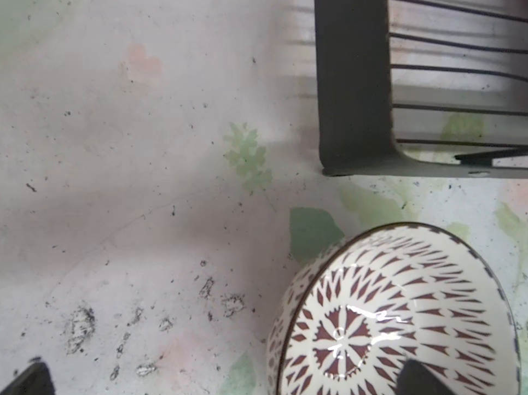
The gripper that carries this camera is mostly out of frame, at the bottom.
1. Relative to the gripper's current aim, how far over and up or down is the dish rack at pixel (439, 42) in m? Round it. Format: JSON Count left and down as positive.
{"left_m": -0.13, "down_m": -0.05}
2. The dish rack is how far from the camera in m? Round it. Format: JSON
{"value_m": 0.22}
